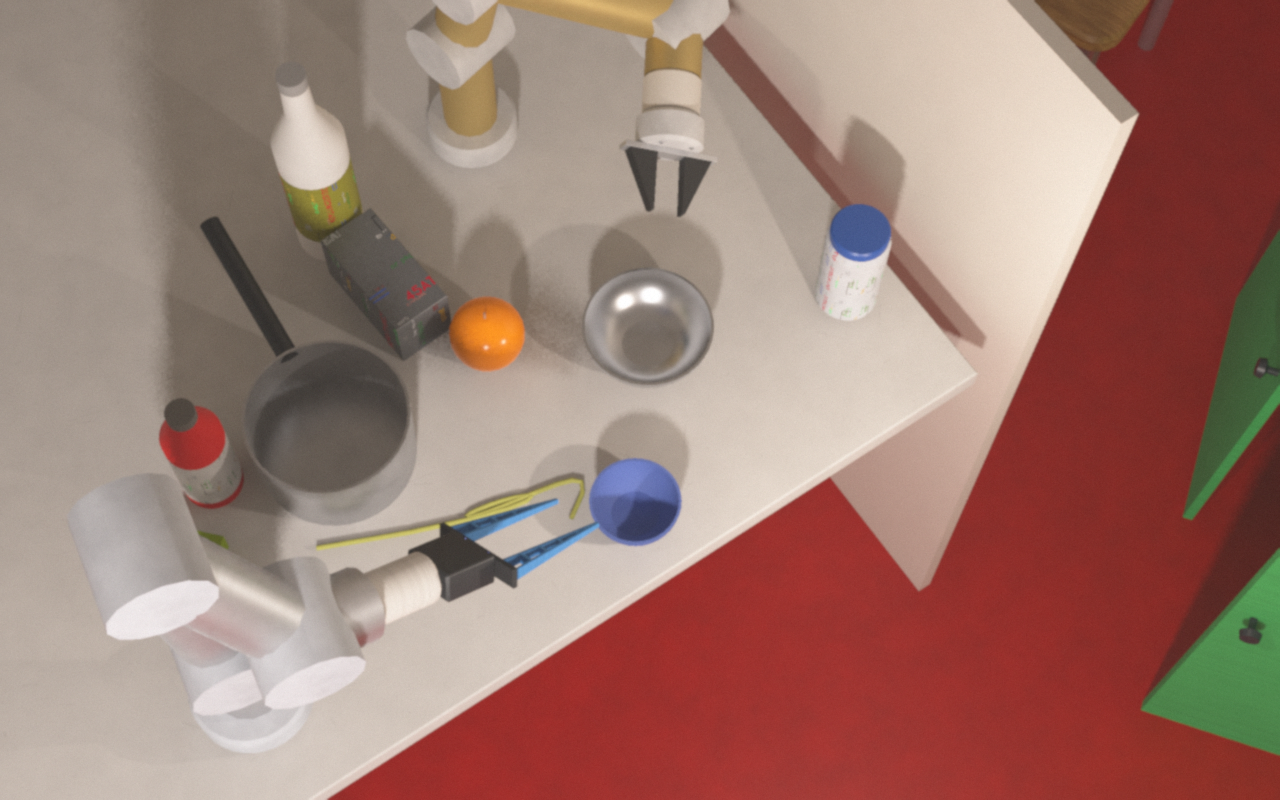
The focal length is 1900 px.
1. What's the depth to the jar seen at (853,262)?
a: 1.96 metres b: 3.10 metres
a
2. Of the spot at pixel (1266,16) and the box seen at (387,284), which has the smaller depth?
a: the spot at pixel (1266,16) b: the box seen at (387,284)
b
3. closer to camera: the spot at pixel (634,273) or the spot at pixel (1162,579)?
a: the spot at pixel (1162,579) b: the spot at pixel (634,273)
b
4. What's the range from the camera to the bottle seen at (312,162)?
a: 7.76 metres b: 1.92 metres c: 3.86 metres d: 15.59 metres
b
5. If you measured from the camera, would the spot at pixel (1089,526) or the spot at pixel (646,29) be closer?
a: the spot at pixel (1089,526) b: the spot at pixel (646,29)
b
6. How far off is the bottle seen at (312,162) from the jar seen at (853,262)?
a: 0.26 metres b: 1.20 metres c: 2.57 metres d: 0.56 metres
d
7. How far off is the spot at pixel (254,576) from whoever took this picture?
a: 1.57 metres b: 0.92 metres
a
